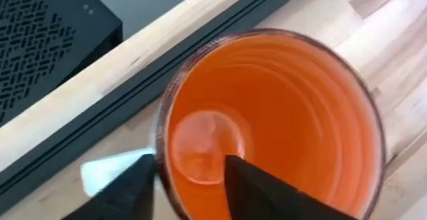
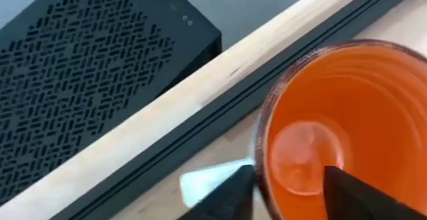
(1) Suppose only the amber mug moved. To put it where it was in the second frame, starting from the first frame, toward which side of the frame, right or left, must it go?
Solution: right
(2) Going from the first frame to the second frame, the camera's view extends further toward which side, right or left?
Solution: left
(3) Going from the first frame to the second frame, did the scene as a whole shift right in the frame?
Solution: yes
